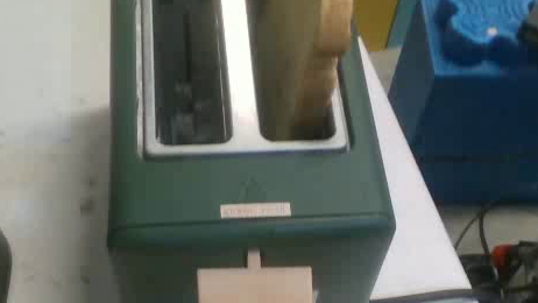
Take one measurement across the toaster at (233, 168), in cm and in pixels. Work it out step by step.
Real size: about 12.3 cm
Opposite edges: (112, 168), (382, 168)
Size in the image = 382 - 112 = 270 px
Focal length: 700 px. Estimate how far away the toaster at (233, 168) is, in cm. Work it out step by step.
Distance = focal length * real size / size in the image = 700 * 12.3 / 270 = 31.9 cm
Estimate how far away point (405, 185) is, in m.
0.51
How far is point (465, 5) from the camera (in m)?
0.94
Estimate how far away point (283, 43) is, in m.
0.36
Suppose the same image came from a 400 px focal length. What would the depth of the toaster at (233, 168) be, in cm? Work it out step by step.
Distance = focal length * real size / size in the image = 400 * 12.3 / 270 = 18.2 cm
